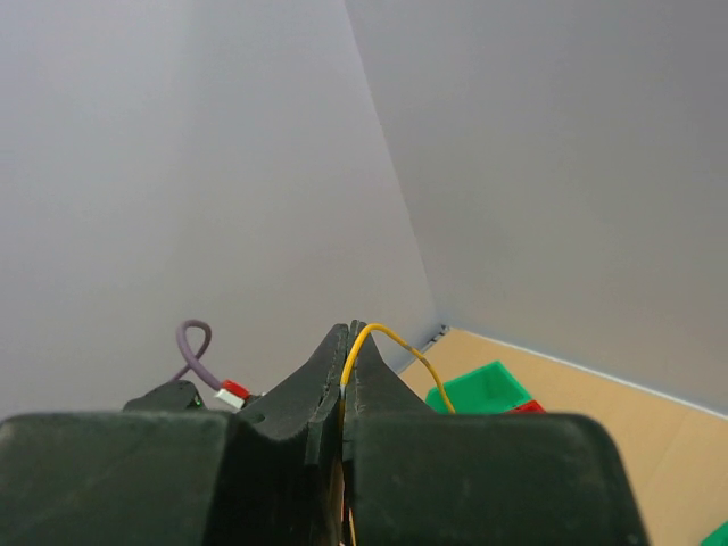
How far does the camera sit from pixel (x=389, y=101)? 34.7 inches
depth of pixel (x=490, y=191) 32.0 inches
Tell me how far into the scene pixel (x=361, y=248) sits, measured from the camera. 37.5 inches
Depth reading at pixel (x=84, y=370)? 26.2 inches
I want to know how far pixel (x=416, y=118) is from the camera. 33.5 inches
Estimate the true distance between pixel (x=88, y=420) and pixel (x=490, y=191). 32.8 inches
